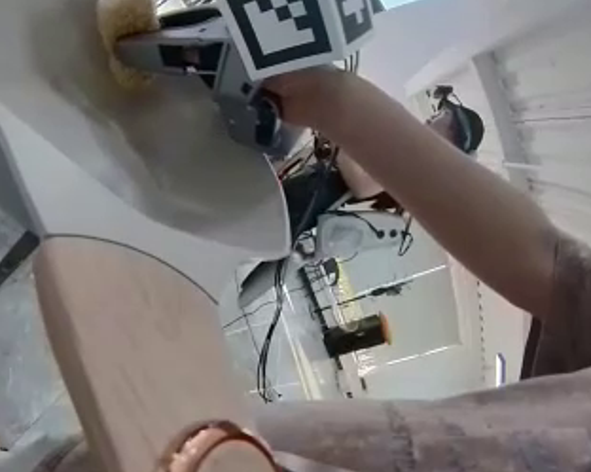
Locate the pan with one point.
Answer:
[72,116]

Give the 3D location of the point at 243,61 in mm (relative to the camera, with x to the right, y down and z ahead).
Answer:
(-29, -117, 185)

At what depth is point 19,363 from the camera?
1.850 ft

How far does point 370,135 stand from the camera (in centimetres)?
22.8

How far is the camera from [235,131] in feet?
0.871

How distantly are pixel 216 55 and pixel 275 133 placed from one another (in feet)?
0.273

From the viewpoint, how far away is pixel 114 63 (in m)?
0.223

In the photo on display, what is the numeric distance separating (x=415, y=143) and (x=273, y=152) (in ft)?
0.404

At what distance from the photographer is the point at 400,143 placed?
22.5cm

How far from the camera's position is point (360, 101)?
219mm

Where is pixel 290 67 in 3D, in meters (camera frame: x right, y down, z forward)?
(0.001, -0.109, 0.184)

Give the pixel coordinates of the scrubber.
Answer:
[124,21]

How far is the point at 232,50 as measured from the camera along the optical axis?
0.604 ft

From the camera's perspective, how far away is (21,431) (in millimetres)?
458
